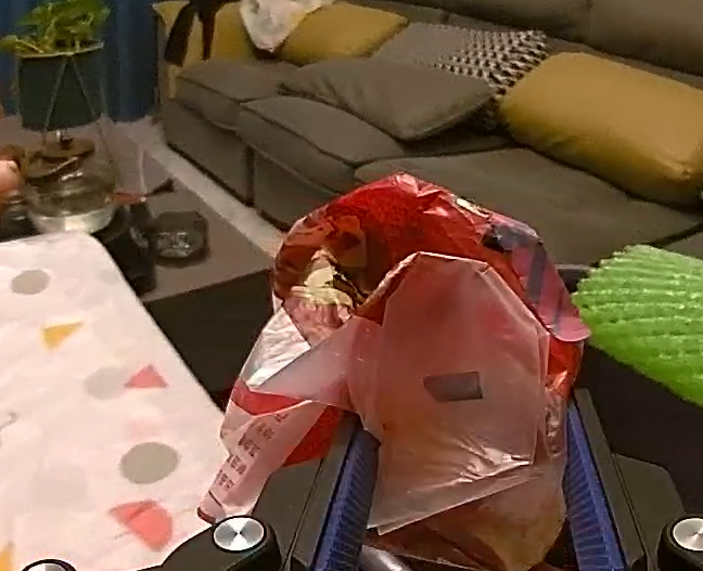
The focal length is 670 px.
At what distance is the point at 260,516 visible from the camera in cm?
8.9

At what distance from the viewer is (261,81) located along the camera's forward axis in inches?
85.61

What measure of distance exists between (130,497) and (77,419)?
71 mm

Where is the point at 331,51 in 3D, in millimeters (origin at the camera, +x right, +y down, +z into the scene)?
(-90, -834, 2275)

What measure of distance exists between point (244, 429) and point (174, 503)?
0.700 feet

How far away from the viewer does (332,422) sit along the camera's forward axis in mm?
113

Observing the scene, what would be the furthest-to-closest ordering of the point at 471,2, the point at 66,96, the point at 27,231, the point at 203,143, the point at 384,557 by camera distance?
the point at 203,143 → the point at 471,2 → the point at 66,96 → the point at 27,231 → the point at 384,557

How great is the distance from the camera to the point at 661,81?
1.515m

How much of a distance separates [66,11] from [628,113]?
52.12 inches

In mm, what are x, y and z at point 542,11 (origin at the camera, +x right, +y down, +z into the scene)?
(585, -872, 1904)

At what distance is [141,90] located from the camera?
315.6 cm

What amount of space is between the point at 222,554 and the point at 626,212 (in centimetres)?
145.5

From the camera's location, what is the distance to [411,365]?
111mm

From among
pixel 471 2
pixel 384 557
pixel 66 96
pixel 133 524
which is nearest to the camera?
pixel 384 557

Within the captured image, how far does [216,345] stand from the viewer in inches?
40.62

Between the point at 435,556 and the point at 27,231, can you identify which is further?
the point at 27,231

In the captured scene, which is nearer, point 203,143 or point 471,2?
point 471,2

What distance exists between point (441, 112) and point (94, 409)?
150.6 cm

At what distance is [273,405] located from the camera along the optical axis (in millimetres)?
116

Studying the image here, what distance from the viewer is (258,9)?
2.538 meters

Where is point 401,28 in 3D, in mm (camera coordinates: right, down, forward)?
(163, -932, 2279)

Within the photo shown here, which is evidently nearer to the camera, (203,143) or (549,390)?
(549,390)

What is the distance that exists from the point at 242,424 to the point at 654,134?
60.14 inches
